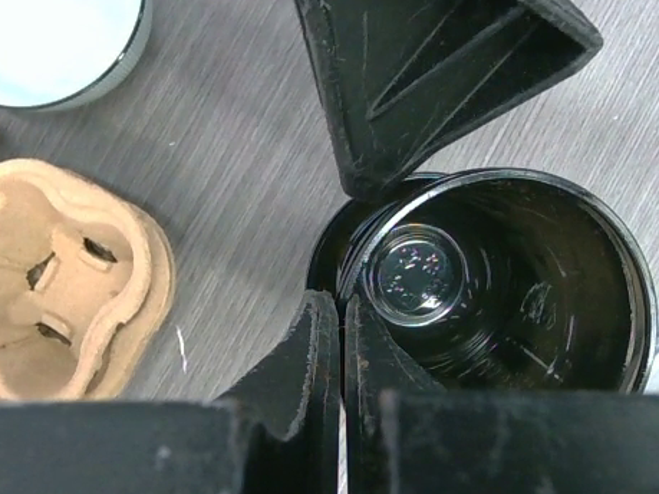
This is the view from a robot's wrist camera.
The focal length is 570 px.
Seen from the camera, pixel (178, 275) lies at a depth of 31.2 cm.
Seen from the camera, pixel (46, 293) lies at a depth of 28.8 cm.
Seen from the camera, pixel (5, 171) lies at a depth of 25.4 cm.
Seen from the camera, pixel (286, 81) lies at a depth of 31.1 cm.
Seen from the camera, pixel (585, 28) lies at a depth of 11.4 cm.
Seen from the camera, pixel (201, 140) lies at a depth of 31.4 cm.
